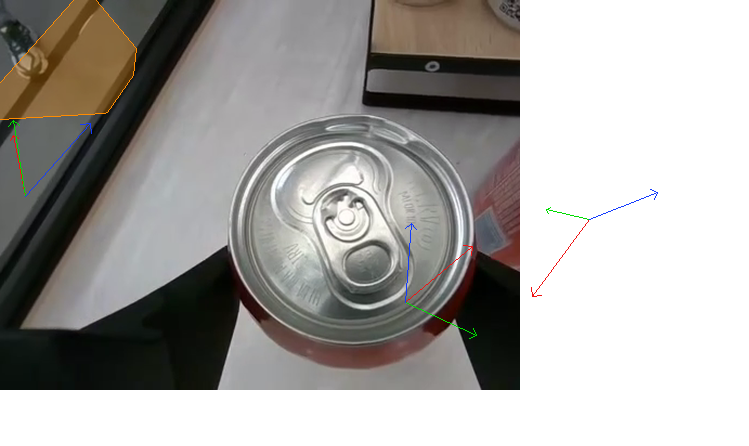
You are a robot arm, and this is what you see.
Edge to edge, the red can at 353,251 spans 6 centimeters.
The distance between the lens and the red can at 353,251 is 8 centimeters.
